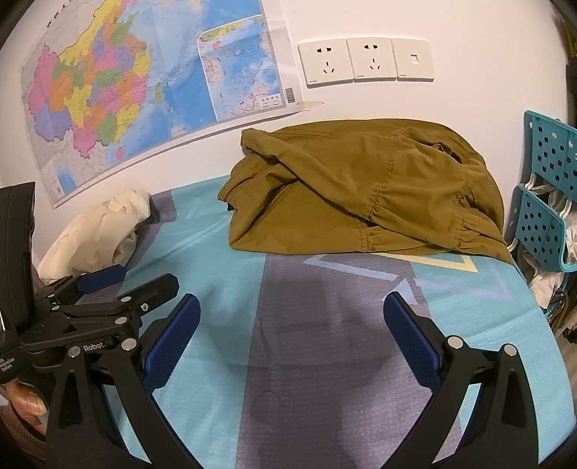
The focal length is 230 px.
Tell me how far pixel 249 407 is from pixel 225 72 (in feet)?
1.769

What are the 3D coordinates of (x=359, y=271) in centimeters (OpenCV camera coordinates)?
(8.8, 4.5, 27.3)

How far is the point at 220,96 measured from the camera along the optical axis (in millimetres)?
405

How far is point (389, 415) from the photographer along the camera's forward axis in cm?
13.3

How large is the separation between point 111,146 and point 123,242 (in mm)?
295

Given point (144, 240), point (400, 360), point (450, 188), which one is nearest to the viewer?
point (400, 360)

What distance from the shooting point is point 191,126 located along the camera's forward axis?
44.2 centimetres

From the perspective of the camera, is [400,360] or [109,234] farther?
[109,234]

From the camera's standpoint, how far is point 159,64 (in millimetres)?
350

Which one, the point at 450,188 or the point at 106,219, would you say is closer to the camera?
the point at 450,188

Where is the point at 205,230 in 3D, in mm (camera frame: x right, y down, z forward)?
(-166, -9, 439)

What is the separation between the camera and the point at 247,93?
0.402 m

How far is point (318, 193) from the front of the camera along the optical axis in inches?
12.95

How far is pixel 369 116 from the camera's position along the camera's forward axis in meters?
0.415

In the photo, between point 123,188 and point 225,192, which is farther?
point 123,188

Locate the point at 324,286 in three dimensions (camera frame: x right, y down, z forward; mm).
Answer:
(43, 62, 268)

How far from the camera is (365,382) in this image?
0.541ft

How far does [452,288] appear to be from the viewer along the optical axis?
0.210 meters

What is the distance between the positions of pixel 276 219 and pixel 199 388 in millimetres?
262

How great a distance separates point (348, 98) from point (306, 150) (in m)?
0.181

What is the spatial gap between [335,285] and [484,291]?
0.613ft

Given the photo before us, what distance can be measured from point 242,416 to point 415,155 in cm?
38.2

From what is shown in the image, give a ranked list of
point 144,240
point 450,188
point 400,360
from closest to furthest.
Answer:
1. point 400,360
2. point 450,188
3. point 144,240
